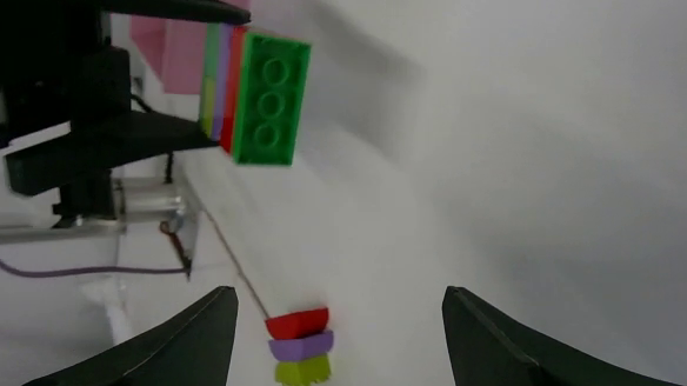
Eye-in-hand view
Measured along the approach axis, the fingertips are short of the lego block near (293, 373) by 0.09 meters.
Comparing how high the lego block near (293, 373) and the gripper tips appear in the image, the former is lower.
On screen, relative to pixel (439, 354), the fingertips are higher.
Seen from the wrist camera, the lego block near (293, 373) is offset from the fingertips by 0.04 meters to the left.
